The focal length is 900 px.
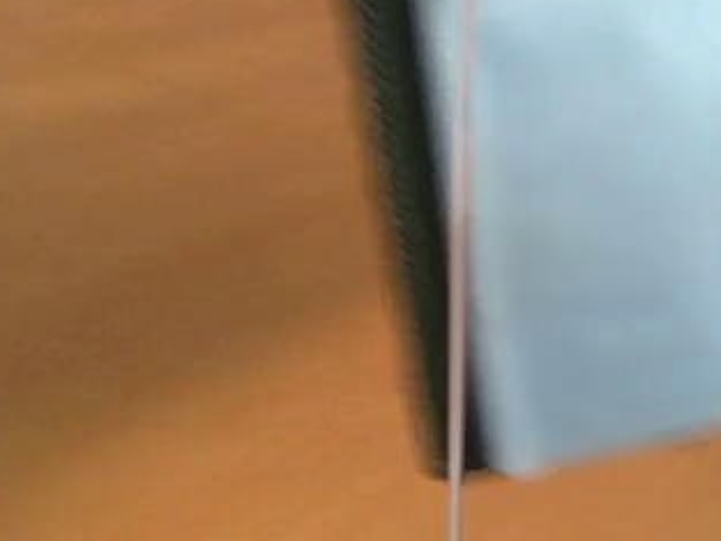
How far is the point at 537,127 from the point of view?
152 millimetres

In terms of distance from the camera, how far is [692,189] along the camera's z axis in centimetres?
16.1

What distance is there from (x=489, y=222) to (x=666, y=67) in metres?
0.039

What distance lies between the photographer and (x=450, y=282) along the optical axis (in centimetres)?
16.0

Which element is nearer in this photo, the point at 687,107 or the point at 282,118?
the point at 687,107

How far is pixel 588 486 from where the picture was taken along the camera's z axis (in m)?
0.519

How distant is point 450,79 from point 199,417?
13.40 inches

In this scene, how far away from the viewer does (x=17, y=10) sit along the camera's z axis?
0.633 metres

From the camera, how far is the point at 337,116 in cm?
68.9

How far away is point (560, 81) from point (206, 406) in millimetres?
348

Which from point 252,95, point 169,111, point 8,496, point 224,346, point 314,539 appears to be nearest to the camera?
point 8,496

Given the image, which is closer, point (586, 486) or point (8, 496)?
point (8, 496)

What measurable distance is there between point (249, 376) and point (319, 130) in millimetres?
242

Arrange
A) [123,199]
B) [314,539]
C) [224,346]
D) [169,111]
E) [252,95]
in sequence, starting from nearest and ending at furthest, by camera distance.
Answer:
1. [314,539]
2. [224,346]
3. [123,199]
4. [169,111]
5. [252,95]

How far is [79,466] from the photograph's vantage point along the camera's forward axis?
1.363 feet

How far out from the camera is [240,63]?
0.688 meters

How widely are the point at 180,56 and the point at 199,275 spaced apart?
212 mm

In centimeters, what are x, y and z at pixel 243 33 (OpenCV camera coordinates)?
(-8.8, -18.0, 71.7)

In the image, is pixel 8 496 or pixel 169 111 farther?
pixel 169 111

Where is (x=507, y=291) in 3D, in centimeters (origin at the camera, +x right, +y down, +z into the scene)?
(2.7, 0.4, 16.3)

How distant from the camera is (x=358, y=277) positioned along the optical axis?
573 mm

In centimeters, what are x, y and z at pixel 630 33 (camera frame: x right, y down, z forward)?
(4.4, -3.9, 14.8)

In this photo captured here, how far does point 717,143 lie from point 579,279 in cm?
3.4
